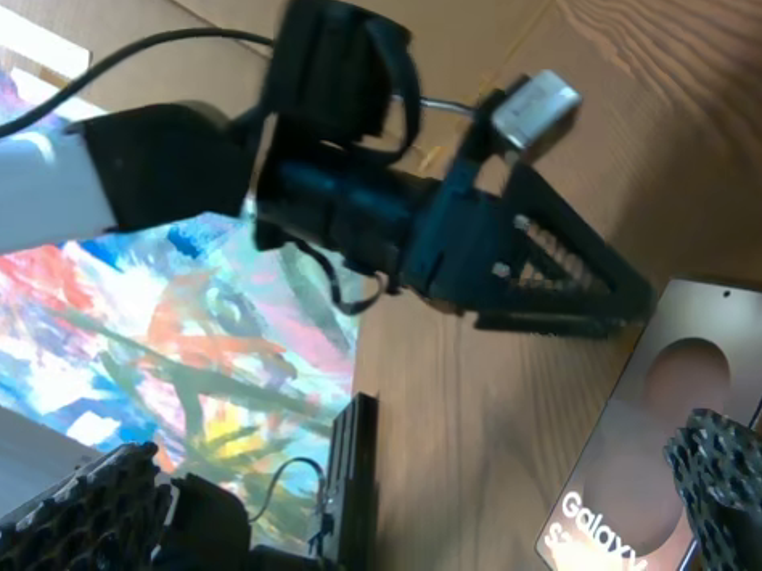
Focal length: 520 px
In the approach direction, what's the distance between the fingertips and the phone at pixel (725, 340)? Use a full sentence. The remaining forward travel before the fingers are even with the phone at pixel (725, 340) is 12.3 centimetres.
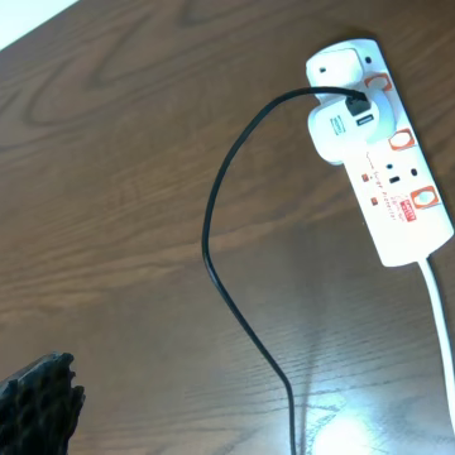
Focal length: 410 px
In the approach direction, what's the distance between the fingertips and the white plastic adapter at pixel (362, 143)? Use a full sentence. The remaining forward travel before the fingers are even with the white plastic adapter at pixel (362, 143) is 26.0 centimetres.
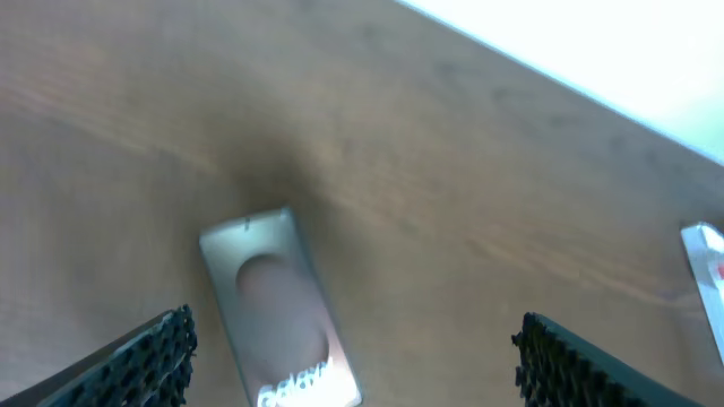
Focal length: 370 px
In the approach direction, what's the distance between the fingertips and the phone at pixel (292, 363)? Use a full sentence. The remaining forward travel before the fingers are even with the phone at pixel (292, 363) is 11.5 centimetres.
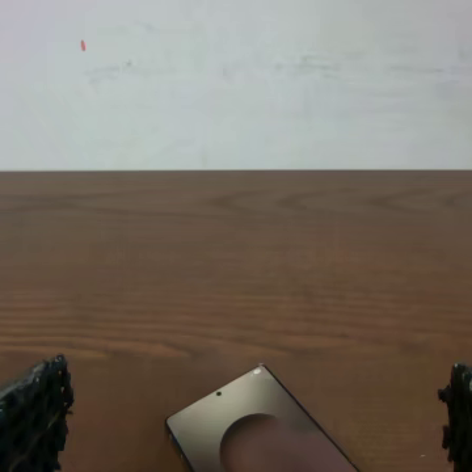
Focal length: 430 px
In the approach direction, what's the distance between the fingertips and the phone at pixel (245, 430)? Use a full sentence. The remaining forward travel before the fingers are even with the phone at pixel (245, 430) is 10.6 centimetres.
